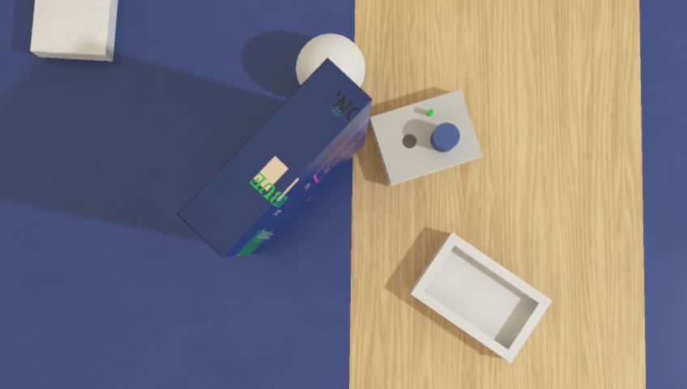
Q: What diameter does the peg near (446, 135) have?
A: Approx. 2.1 cm
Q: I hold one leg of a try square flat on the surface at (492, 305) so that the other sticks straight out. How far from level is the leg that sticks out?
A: Approx. 90°
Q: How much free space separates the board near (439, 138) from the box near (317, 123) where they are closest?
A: Approx. 1.0 cm
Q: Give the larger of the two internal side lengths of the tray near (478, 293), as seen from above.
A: Approx. 8.3 cm
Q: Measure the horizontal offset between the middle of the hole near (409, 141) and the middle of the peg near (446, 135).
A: Approx. 2.8 cm
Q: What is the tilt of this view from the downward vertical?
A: Approx. 4°
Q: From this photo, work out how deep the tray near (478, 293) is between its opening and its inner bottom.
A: Approx. 1.2 cm
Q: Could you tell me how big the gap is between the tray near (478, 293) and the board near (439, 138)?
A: Approx. 5.3 cm
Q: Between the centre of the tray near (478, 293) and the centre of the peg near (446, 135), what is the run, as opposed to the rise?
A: Approx. 13.3 cm
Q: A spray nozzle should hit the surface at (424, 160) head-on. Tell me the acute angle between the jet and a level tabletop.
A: Approx. 90°
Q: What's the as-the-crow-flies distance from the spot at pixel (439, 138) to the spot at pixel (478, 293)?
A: Approx. 13.4 cm
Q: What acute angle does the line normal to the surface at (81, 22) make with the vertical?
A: Approx. 0°
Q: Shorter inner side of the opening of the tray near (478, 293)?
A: Approx. 4.6 cm
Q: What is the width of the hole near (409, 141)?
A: Approx. 1.2 cm
